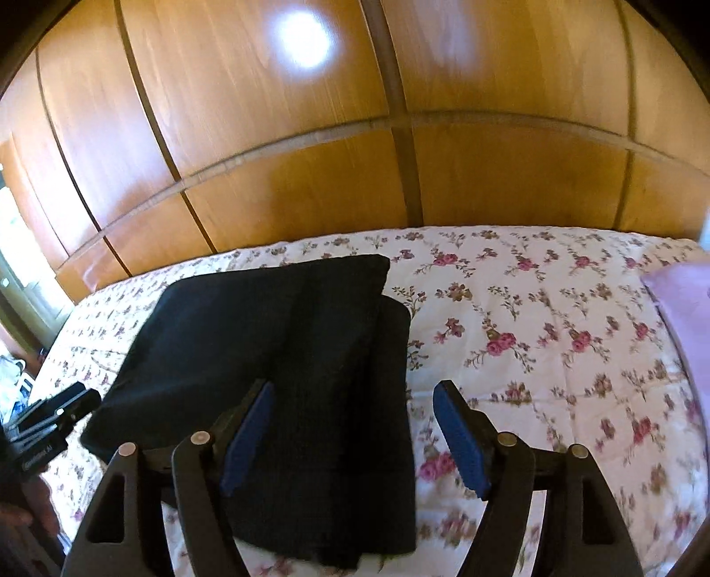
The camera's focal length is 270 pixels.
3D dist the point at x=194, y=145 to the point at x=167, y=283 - 259 mm
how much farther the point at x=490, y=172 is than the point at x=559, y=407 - 151 mm
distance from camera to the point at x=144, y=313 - 388 mm
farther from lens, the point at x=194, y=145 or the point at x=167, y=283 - The point at x=167, y=283
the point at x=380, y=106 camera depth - 274 mm
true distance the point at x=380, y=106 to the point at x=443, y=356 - 303 mm
